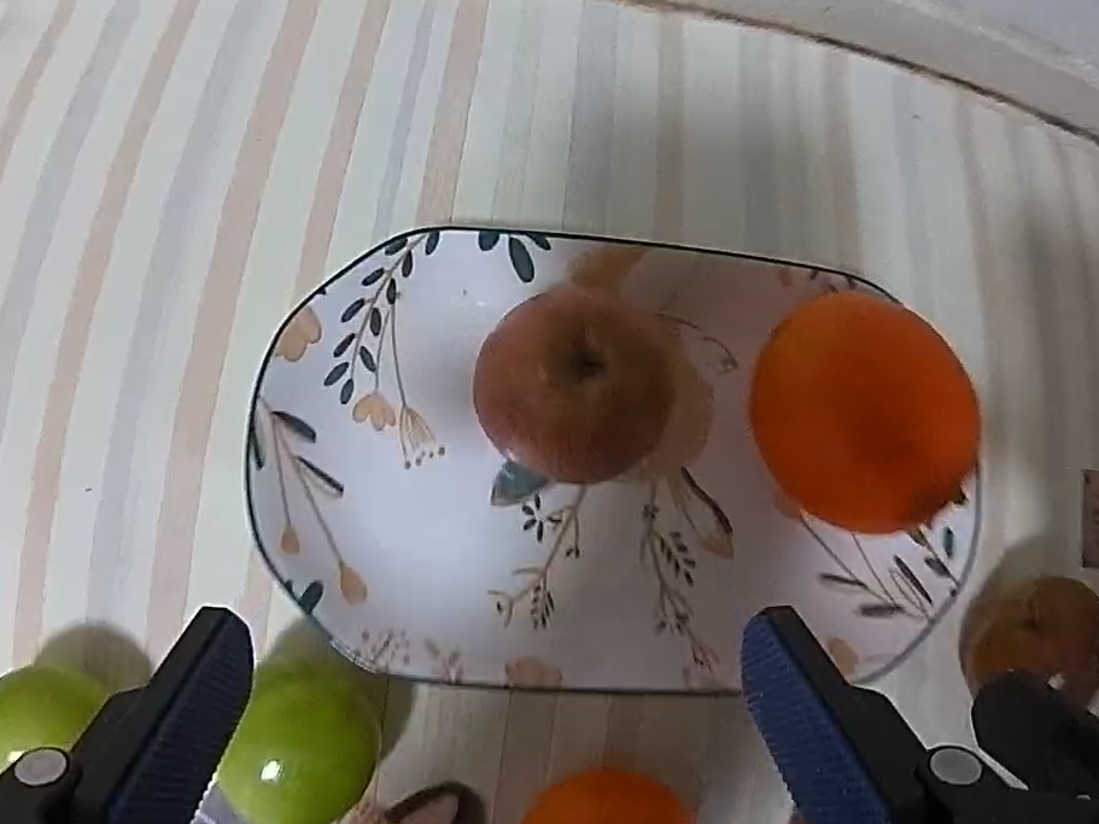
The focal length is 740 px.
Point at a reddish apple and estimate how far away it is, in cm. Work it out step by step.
Position in the image: (576, 387)
Opposite edges: (488, 336), (666, 435)
Size in the image = √((666 − 488)² + (435 − 336)²) = 204 px
True size ≈ 6.3 cm
Depth = focal length × true size ÷ size in the image = 740 × 6.3 ÷ 204 = 22.9 cm
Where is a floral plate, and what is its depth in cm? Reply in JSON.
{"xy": [368, 548], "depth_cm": 25.7}
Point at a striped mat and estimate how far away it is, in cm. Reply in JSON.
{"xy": [6, 319], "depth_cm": 27.9}
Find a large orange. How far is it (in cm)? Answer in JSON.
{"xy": [865, 415], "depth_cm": 20.8}
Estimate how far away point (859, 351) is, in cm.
20.9
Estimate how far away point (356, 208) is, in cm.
29.3
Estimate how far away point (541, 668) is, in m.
0.24
